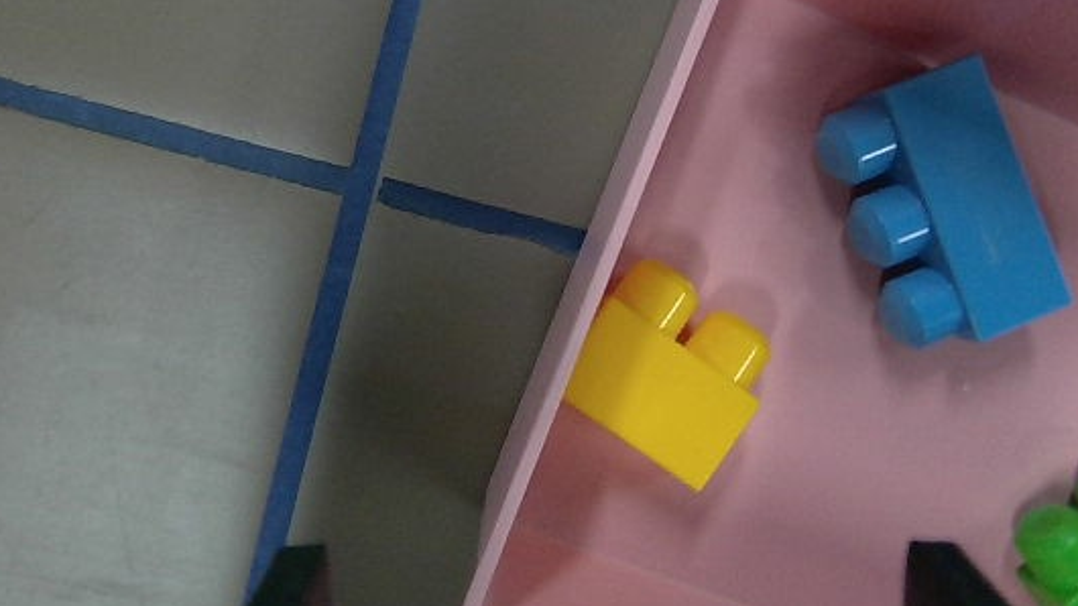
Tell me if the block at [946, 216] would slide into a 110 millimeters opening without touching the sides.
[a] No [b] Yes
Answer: [b] Yes
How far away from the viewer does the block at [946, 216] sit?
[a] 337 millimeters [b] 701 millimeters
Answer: [a] 337 millimeters
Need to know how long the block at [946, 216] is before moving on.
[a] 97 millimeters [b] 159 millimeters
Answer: [a] 97 millimeters
